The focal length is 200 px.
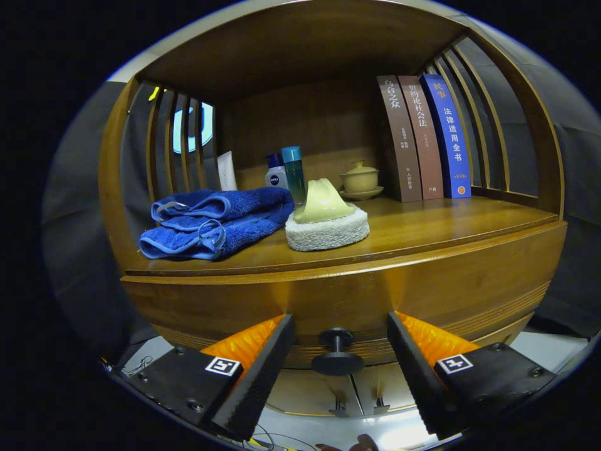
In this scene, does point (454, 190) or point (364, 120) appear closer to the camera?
point (454, 190)

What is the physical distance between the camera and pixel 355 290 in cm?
11.7

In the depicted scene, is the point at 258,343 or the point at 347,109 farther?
the point at 347,109

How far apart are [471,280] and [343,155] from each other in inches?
15.90

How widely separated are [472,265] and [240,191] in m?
0.240

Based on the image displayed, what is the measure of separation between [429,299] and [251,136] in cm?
51.7

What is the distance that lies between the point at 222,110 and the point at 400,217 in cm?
54.6

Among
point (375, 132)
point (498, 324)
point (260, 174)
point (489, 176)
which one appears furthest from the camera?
point (260, 174)

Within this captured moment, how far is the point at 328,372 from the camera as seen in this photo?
0.309ft

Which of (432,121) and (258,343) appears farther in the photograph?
(432,121)

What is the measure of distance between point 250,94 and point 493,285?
2.065ft

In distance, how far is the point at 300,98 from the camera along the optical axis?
0.413 meters

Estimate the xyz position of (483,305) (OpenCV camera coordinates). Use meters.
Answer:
(0.140, 0.073, 0.100)

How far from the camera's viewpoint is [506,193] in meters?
0.171

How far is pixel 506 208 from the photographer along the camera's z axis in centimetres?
14.9

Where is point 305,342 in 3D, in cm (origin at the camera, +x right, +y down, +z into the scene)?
(-0.1, 10.2, 13.2)

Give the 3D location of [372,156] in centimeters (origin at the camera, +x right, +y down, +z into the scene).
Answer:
(15.6, -18.1, 42.0)

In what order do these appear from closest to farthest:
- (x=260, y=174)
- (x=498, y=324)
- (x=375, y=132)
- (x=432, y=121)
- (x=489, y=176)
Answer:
(x=498, y=324), (x=489, y=176), (x=432, y=121), (x=375, y=132), (x=260, y=174)

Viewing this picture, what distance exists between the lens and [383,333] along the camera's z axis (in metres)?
0.120

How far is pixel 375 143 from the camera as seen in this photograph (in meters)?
0.409

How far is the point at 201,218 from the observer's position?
0.214m

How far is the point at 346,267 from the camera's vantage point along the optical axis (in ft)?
0.406

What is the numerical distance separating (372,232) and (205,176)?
0.394m
